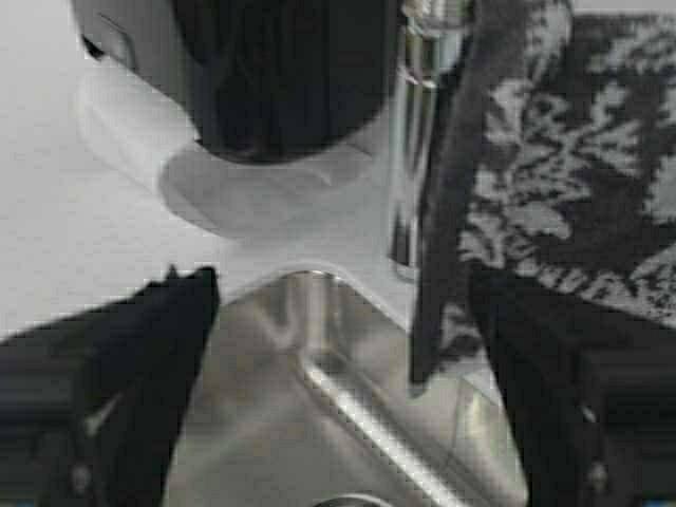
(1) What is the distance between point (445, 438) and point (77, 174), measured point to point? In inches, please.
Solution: Approximately 16 in
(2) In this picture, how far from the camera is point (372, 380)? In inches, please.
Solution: Approximately 20 in
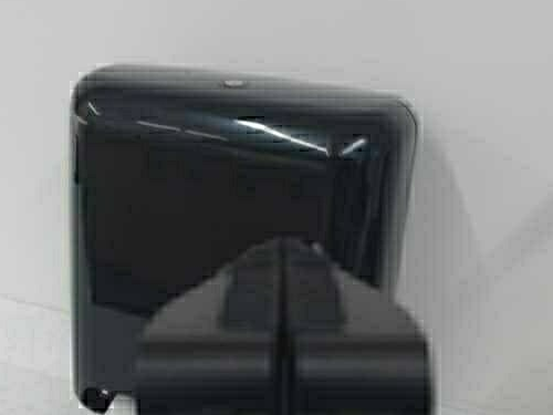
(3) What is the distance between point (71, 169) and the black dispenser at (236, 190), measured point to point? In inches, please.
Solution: Approximately 7 in
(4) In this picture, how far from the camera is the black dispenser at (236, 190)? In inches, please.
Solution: Approximately 24 in
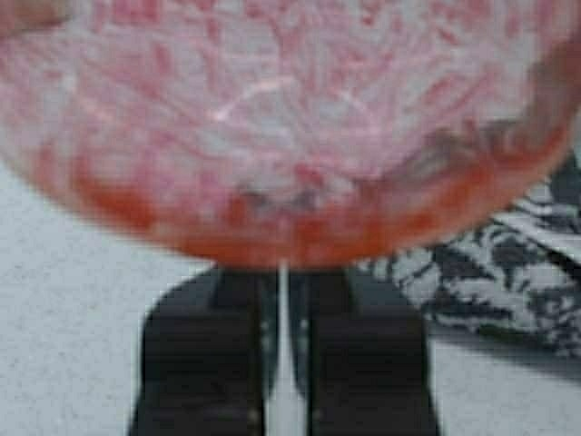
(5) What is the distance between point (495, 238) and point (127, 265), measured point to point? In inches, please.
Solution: Approximately 6 in
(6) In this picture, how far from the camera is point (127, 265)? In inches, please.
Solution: Approximately 10 in
